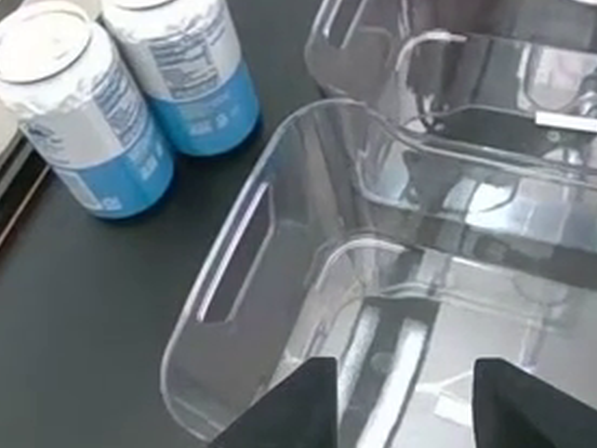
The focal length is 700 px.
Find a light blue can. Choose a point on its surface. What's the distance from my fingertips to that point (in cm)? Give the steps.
Where the fingertips would meet: at (416, 392), depth ≈ 11.0 cm
Light blue can: at (165, 14), depth ≈ 35.5 cm
Ahead = object depth - fingertip depth = 35.5 - 11.0 = 24.5 cm
Right of the fingertips ≈ -10.5 cm
Down from the fingertips ≈ -14.9 cm
Total distance = √(ahead² + right² + down²) = √(24.5² + (-10.5)² + (-14.9)²) = 30.5 cm
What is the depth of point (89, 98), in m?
0.350
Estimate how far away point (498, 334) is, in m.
0.381
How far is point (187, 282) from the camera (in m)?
0.417
